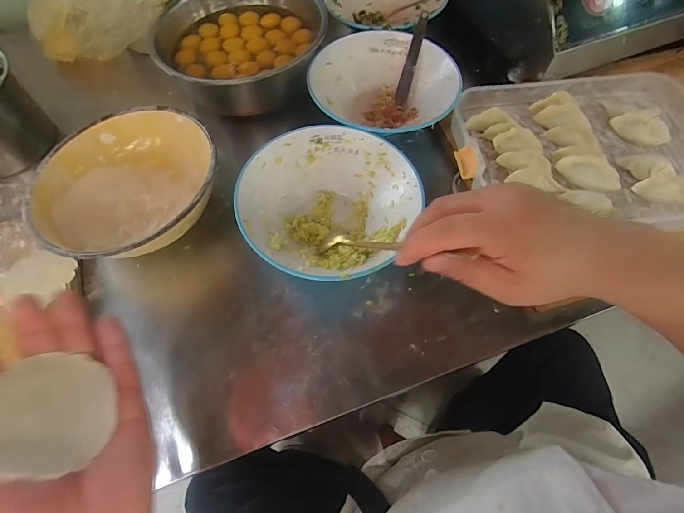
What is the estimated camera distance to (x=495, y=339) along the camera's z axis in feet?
1.20

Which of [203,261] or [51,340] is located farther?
[203,261]

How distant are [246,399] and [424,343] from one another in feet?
0.62

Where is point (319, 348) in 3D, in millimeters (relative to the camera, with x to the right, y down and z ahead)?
(-23, 96, 365)

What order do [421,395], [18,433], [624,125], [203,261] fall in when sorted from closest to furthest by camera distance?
[18,433] < [203,261] < [624,125] < [421,395]

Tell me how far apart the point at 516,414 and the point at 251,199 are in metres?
0.65

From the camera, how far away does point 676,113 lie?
1.496ft

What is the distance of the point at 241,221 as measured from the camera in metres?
0.35

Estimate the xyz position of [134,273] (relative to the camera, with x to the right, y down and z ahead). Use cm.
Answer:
(-24.0, 2.0, 40.6)

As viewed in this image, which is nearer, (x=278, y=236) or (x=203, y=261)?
(x=278, y=236)

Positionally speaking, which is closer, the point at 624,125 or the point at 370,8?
the point at 624,125

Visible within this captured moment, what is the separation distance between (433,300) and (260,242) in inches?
7.76

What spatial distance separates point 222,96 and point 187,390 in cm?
37.8

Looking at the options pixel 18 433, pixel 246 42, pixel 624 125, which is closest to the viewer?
pixel 18 433

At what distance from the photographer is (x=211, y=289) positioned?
1.298 ft

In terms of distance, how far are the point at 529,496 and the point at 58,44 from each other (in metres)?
0.87

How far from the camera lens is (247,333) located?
0.37 metres

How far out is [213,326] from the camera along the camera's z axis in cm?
37.4

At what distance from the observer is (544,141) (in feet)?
1.50

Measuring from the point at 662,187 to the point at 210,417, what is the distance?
569 mm

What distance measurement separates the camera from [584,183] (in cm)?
41.6

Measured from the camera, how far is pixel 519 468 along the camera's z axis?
0.31 m

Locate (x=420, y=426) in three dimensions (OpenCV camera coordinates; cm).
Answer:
(24.1, 52.5, 107.8)
